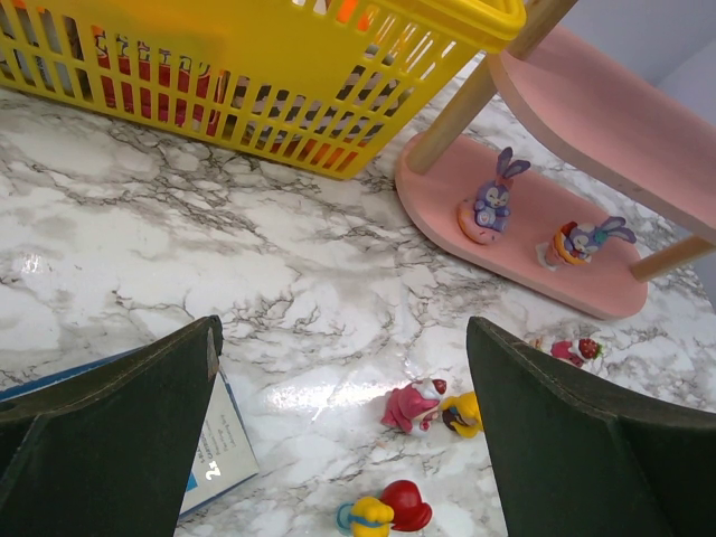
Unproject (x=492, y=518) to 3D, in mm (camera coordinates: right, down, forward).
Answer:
(121, 225, 399)

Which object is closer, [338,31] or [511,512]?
[511,512]

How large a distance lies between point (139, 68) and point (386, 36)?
0.20 m

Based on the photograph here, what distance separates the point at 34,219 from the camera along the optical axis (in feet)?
1.13

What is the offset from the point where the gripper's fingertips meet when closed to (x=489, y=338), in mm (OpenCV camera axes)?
(43, 0, -25)

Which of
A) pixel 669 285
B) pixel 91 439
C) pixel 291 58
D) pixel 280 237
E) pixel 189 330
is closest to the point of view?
pixel 91 439

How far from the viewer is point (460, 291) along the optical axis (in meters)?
0.50

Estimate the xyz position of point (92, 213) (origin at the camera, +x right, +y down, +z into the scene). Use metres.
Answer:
(-0.226, -0.051, 0.365)

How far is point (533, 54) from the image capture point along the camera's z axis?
38.3 centimetres

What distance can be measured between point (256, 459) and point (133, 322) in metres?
0.14

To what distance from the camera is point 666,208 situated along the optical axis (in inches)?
15.13

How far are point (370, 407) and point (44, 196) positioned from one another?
32.8 centimetres

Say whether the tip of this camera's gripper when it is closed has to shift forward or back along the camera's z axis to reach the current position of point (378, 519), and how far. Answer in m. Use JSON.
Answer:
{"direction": "forward", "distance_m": 0.158}

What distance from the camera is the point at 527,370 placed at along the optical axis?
96 millimetres

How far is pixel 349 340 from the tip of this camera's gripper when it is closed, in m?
0.27

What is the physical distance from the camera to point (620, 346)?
57.2cm

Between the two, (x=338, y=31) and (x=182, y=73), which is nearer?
(x=338, y=31)

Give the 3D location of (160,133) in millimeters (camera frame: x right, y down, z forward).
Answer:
(-194, -136, 421)

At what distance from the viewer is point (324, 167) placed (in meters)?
0.46

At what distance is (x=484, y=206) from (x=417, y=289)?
119 millimetres

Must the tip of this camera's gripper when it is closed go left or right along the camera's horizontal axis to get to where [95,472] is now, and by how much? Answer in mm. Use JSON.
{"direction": "left", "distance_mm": 43}

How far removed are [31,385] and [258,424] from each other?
157mm

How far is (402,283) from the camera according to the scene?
1.534 ft

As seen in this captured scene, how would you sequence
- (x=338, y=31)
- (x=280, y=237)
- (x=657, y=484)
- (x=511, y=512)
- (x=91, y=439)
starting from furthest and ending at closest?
(x=280, y=237) > (x=338, y=31) > (x=511, y=512) > (x=91, y=439) > (x=657, y=484)

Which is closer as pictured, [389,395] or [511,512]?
[511,512]

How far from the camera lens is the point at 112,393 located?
86 mm

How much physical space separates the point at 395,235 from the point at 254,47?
24.1 cm
